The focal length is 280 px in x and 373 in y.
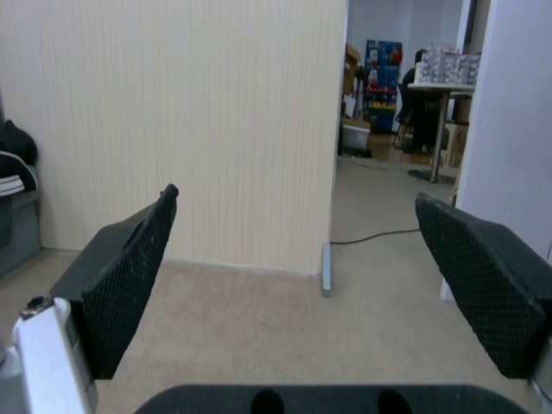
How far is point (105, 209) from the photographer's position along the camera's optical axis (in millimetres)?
1136

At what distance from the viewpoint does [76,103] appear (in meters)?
1.056

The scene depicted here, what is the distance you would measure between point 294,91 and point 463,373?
834 mm

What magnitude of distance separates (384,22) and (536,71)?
6.151 m

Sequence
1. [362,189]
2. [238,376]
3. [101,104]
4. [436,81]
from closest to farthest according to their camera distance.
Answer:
[238,376] < [101,104] < [362,189] < [436,81]

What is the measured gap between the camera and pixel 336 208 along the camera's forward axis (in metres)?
1.868

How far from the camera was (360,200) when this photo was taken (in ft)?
6.769

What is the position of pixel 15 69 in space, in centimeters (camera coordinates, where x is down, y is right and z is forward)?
(-38.7, -98.0, 103.8)

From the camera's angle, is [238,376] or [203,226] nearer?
[238,376]

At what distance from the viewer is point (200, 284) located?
41.00 inches

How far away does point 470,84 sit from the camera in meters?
2.611

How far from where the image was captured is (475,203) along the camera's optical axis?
0.983m

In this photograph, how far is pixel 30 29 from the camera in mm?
1008

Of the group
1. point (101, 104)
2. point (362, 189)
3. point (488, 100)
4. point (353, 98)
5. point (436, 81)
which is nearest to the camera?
point (488, 100)

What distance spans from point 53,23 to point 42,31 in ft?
0.162

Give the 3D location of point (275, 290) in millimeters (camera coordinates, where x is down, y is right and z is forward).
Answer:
(229, -8, 1042)

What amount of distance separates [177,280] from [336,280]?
2.016 feet

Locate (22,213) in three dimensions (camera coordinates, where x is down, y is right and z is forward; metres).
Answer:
(0.016, -0.969, 1.056)

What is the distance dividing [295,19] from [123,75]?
2.116ft

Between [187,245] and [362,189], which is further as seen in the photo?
[362,189]

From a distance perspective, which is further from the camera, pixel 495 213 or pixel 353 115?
pixel 353 115

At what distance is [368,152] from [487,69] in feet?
9.660

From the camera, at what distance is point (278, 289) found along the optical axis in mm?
1050
